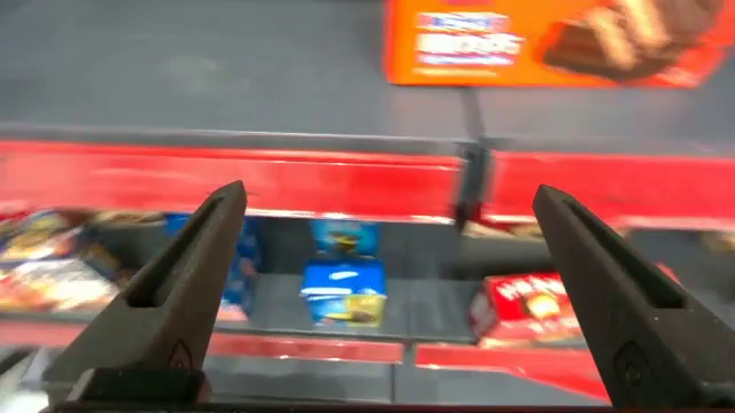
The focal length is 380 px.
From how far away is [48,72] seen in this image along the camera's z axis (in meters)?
0.23

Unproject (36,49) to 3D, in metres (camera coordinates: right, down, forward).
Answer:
(-0.221, -0.105, 0.250)

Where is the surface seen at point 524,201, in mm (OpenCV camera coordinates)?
(89, -3, 210)

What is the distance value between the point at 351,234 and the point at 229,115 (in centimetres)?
34.6

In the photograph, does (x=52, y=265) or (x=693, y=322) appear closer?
(x=693, y=322)

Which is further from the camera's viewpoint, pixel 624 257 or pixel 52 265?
pixel 52 265

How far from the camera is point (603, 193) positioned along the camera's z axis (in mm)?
204

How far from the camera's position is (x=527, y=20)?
0.19 metres

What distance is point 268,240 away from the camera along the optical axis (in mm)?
618

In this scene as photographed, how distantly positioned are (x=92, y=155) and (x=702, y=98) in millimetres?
346

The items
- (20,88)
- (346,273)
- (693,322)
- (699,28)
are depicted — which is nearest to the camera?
(693,322)

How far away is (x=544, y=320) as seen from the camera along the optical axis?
443mm

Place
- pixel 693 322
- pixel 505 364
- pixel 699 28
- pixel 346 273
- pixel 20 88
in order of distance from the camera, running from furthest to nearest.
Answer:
1. pixel 505 364
2. pixel 346 273
3. pixel 20 88
4. pixel 699 28
5. pixel 693 322

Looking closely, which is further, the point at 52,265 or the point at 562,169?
the point at 52,265

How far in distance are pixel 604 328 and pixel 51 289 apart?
63.9cm

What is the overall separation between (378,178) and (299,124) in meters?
0.05

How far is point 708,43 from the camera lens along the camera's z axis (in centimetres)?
19.5

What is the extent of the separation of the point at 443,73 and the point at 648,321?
0.563 ft

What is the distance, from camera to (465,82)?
0.713ft

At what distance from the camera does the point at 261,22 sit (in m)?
0.27

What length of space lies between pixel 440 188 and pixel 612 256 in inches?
4.70

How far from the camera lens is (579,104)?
0.692 ft

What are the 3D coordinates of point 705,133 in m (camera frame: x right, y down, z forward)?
(0.179, -0.038, 0.197)
